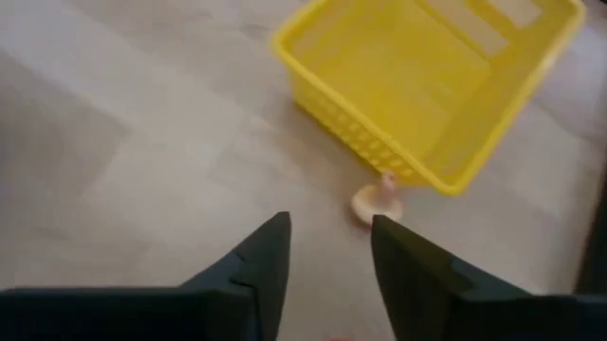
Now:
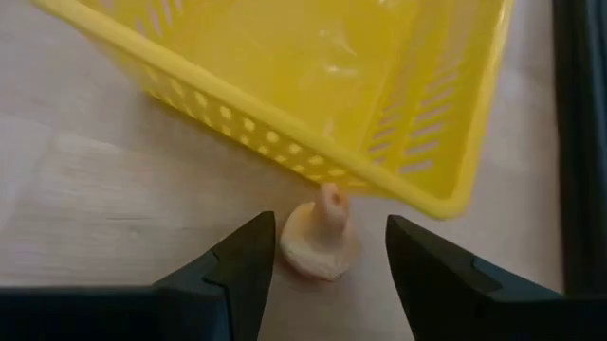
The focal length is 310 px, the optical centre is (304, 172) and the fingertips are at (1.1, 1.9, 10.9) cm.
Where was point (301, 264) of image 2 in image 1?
[363, 216]
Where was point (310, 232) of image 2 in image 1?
[373, 199]
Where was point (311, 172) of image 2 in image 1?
[379, 165]
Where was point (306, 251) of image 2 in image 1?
[369, 209]
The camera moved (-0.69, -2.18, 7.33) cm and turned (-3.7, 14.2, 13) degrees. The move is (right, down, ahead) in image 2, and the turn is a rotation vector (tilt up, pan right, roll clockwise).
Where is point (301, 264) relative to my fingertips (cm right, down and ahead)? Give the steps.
Match in image 1: (363, 216)
Lens distortion: small
With the camera's turn undone = (363, 216) rotated by (3.7, -14.2, -13) degrees = (292, 190)
Parallax in y = 190 − 264 = -74 px
Pixels from centre = 190 − 172 = 18 px
Depth = (focal length × move down − pixels from centre × move ahead) / parallax = (310 × (-2.18) − 18 × 7.33) / (-74) = (-675.8 − 131.94) / (-74) = -807.74 / (-74) = 10.9 cm
Right of the camera = (x − centre x) × depth / focal length = (301 − 304) × 10.9 / 310 = -0.1 cm
Down from the camera = (y − centre y) × depth / focal length = (264 − 172) × 10.9 / 310 = 3.2 cm
Offset = (right, down, depth) − fingertips = (-0.1, 3.2, 10.9) − (1.1, 1.9, 10.9) = (-1.2, 1.3, 0.0) cm
Between the fingers? maybe
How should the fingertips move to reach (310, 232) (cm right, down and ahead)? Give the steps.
Match in image 1: (373, 199)
Lens distortion: small
With the camera's turn undone = (373, 199) rotated by (3.7, -14.2, -13) degrees = (298, 171)
Parallax in y = 171 − 232 = -61 px
Pixels from centre = 171 − 172 = -1 px
Depth = (focal length × move down − pixels from centre × move ahead) / parallax = (310 × (-2.18) − (-1) × 7.33) / (-61) = (-675.8 − (-7.33)) / (-61) = -668.47 / (-61) = 11.0 cm
Right of the camera = (x − centre x) × depth / focal length = (310 − 304) × 11.0 / 310 = 0.2 cm
Down from the camera = (y − centre y) × depth / focal length = (232 − 172) × 11.0 / 310 = 2.1 cm
Offset = (right, down, depth) − fingertips = (0.2, 2.1, 11.0) − (1.1, 1.9, 10.9) = (-0.9, 0.2, 0.1) cm
Between the fingers? yes
